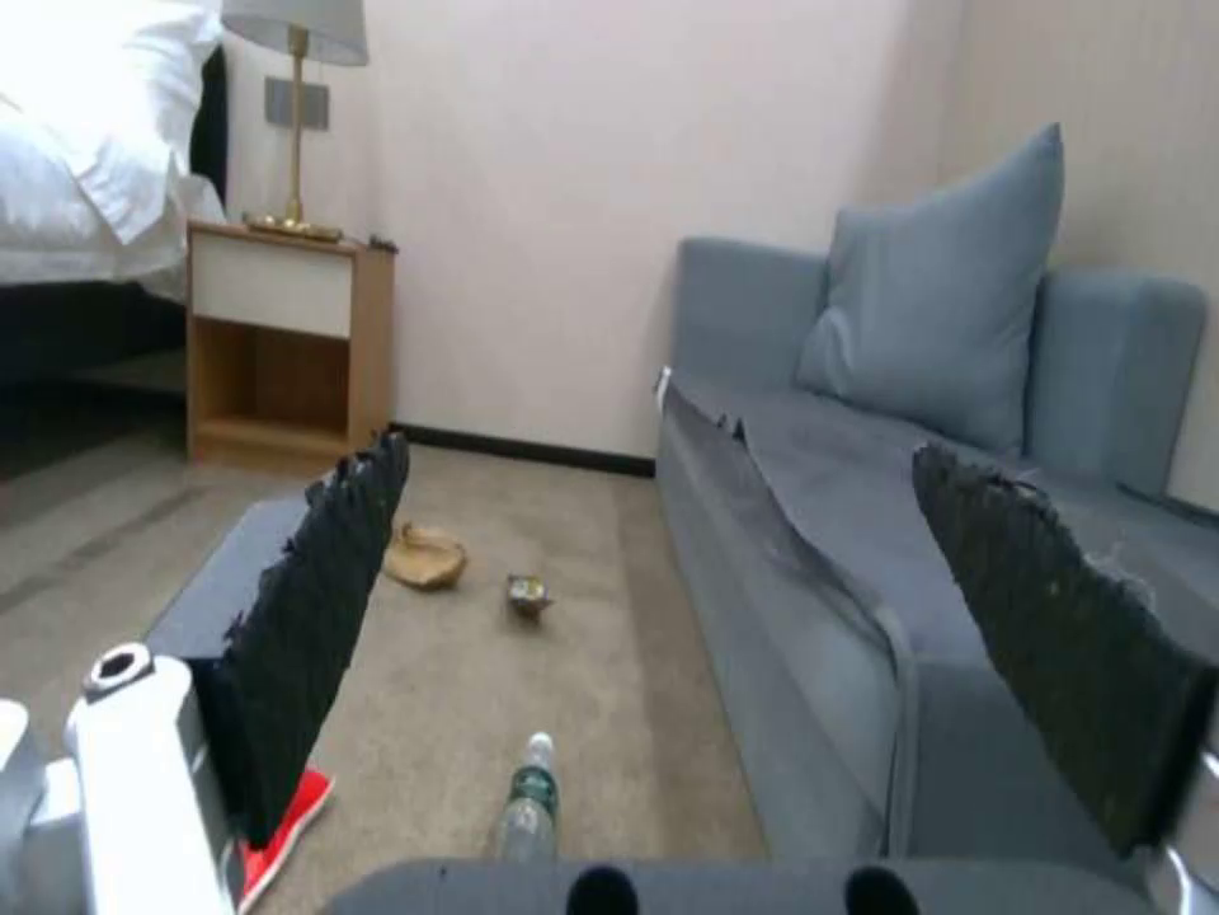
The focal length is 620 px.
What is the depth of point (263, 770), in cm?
6.6
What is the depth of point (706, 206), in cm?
188.6
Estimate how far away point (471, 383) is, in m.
1.94
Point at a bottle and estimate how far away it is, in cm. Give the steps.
Position in the image: (528, 802)
Edge pixels: (508, 795), (559, 798)
Span in pixels = √((559 - 508)² + (798 - 795)²) = 51 px
Physical span ≈ 5.8 cm
Distance = focal length × physical span / span in pixels = 620 × 5.8 / 51 = 70.5 cm
